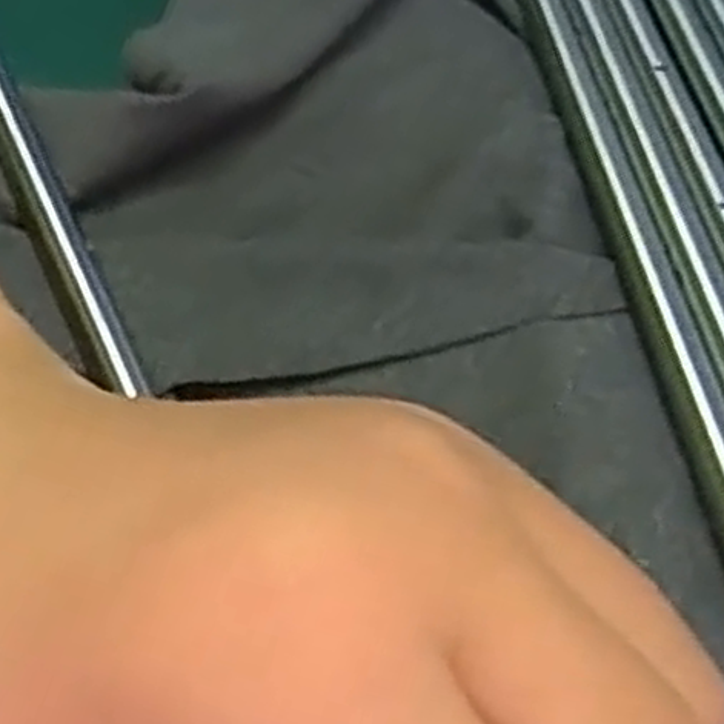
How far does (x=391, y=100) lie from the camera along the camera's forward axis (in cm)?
23.8

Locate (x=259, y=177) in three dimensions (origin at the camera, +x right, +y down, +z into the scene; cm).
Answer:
(-1.8, -3.3, 22.2)

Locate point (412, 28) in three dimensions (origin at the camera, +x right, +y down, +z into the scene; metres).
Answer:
(0.011, -0.069, 0.254)

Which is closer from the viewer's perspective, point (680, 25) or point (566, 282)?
point (566, 282)

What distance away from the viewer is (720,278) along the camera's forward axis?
0.625 feet

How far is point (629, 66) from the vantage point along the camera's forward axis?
8.96 inches

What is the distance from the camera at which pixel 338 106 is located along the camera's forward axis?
236mm

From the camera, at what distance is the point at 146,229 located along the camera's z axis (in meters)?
0.22

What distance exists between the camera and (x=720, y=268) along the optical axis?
0.19 metres

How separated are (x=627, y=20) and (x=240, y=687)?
180 mm

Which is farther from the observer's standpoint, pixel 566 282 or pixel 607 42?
pixel 607 42

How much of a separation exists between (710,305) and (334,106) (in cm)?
8.7

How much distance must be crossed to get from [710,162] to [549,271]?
0.117 ft

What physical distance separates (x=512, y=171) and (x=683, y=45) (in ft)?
0.14

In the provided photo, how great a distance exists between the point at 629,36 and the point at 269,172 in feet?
0.25

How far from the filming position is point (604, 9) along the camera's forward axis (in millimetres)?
240

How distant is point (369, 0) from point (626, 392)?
0.11 meters

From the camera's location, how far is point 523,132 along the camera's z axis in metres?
0.22

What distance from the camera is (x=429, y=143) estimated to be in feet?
0.74

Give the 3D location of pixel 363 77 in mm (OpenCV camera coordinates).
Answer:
(1, -56, 243)
